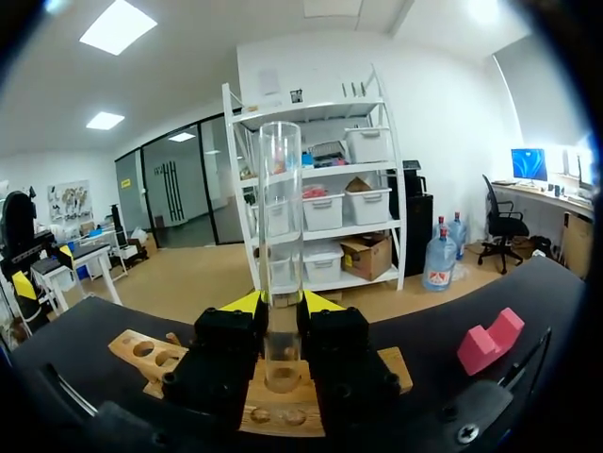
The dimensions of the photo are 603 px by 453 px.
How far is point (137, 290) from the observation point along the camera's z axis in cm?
188.5

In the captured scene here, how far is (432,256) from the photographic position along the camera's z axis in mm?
1195

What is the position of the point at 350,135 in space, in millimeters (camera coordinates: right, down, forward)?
(407, -549, 1172)

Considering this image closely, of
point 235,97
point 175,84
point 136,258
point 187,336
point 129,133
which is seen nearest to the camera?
point 187,336

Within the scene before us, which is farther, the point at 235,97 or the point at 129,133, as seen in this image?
the point at 129,133

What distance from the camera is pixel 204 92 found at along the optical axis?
262.6 cm

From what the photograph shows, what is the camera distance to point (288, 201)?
94mm

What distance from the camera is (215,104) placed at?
9.581 ft

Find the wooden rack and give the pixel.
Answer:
[142, 351]

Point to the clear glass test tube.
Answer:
(281,237)

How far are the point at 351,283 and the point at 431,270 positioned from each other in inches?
25.83

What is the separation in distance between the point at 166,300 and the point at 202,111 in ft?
10.13

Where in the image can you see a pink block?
[490, 342]

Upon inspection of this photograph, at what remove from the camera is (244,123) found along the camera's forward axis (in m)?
1.37

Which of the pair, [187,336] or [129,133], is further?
[129,133]

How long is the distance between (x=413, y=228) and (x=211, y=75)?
120.22 inches

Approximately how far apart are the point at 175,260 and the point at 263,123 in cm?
260.8

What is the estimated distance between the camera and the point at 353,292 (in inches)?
58.95

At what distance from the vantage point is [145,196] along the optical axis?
342.3 centimetres

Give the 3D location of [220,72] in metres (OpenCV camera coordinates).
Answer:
(-0.932, -2.038, 2.080)
